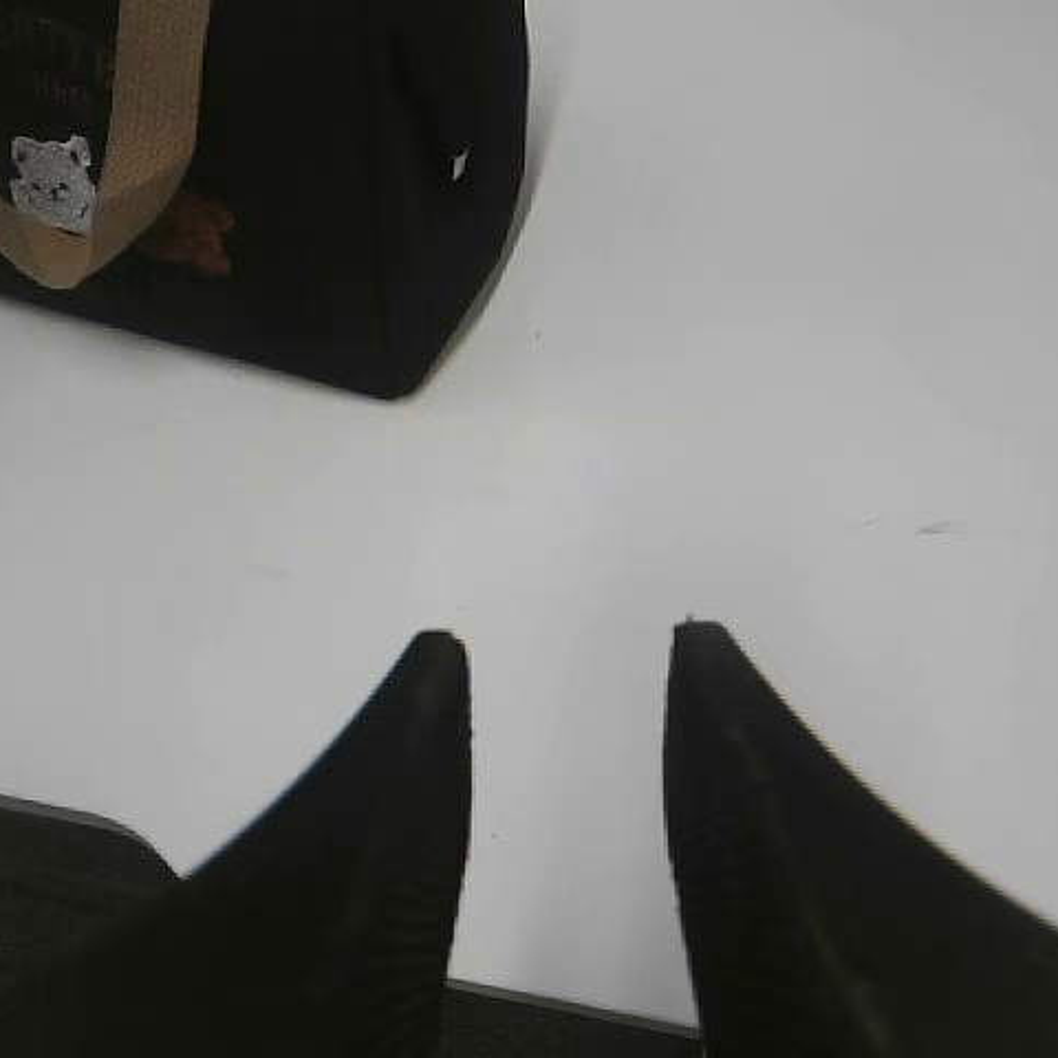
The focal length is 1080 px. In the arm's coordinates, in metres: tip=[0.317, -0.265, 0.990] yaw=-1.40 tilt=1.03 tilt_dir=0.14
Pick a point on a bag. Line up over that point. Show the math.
Bag: pixel (296, 179)
Spot straight below the gripper: (520, 1023)
Error right in the image ~ -0.076 m
Error up in the image ~ 0.229 m
Image right, in the arm's axes = (cos(yaw), sin(yaw)) = (cos(-1.40), sin(-1.40)) = (0.170, -0.985)
Image up, in the arm's axes = (-sin(yaw), cos(yaw)) = (0.985, 0.170)
Move = error right * image right + error up * image up = -0.076 * (0.170, -0.985) + 0.229 * (0.985, 0.170) = (0.213, 0.114) m
Goal = tip + move = (0.317, -0.265) + (0.213, 0.114) = (0.530, -0.151) m
Length of the move = sqrt(0.213**2 + 0.114**2) = 0.242 m
Lined up before moving (within 0.02 m)? 0.242 >= 0.02, so no
